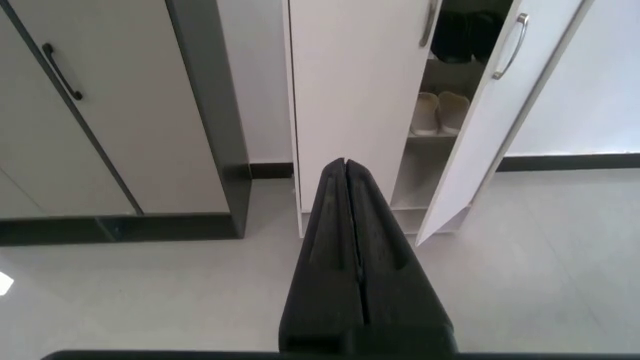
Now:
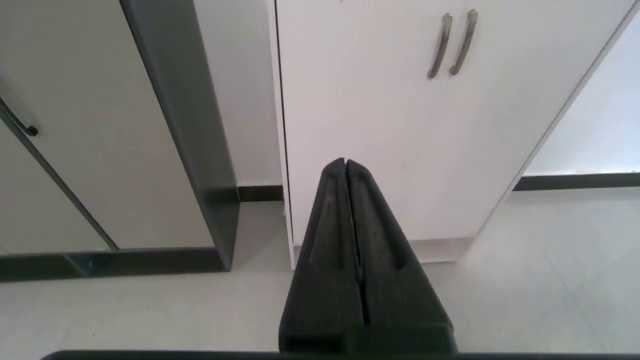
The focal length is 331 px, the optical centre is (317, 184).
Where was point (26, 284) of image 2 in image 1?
[60, 248]
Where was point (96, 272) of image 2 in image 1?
[122, 238]
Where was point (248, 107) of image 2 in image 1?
[261, 86]
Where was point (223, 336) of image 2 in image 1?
[237, 295]
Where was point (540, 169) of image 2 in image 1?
[536, 150]
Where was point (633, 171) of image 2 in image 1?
[627, 153]
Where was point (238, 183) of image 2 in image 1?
[250, 161]
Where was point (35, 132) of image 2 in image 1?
[80, 97]
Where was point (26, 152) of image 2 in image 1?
[70, 114]
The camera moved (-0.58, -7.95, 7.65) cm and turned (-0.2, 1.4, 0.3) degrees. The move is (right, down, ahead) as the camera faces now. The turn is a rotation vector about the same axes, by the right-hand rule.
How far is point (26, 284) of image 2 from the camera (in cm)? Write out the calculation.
Same point in image 1: (60, 248)
Lens distortion: small
Without the rotation = (60, 248) rotated by (0.2, -1.4, -0.3) degrees = (47, 249)
Parallax in y = 249 - 284 = -35 px
Pixels from centre = 249 - 184 = 65 px
Depth = (focal length × move down - pixels from centre × move ahead) / parallax = (331 × (-7.95) - 65 × 7.65) / (-35) = (-2631.45 - 497.25) / (-35) = -3128.7 / (-35) = 89.4 cm
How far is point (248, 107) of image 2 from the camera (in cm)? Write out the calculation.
Same point in image 1: (261, 86)
Lens distortion: small
Without the rotation = (261, 86) rotated by (0.2, -1.4, -0.3) degrees = (252, 85)
Parallax in y = 85 - 107 = -22 px
Pixels from centre = 85 - 184 = -99 px
Depth = (focal length × move down - pixels from centre × move ahead) / parallax = (331 × (-7.95) - (-99) × 7.65) / (-22) = (-2631.45 - (-757.35)) / (-22) = -1874.1 / (-22) = 85.2 cm
